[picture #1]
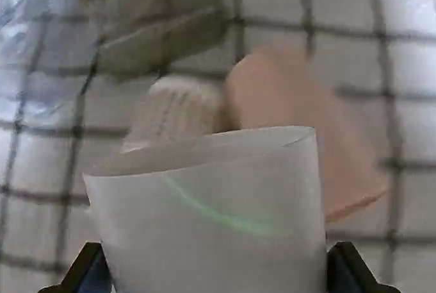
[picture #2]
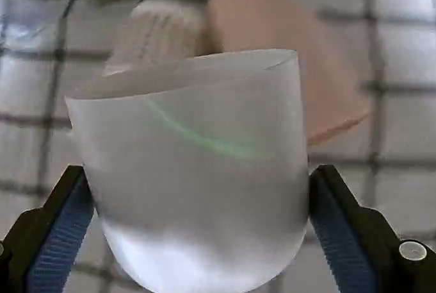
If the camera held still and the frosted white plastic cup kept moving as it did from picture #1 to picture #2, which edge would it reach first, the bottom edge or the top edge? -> the top edge
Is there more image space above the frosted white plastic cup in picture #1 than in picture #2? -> yes
